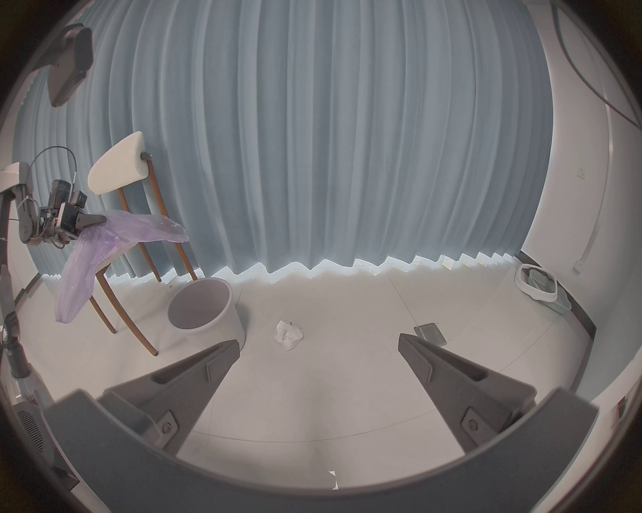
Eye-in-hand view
Pixel [276, 388] is at a depth of 45.6 centimetres.
The picture puts pixel [207, 179] at a depth of 61.5 centimetres.
Pixel [310, 339] appears at a camera distance of 61.4 centimetres.
The estimated depth of pixel [172, 305] from the camera is 44.2 centimetres.
As far as I can tell, pixel [428, 281] is 84.8 centimetres from the camera.
Pixel [275, 392] sits 44.5 centimetres from the camera.
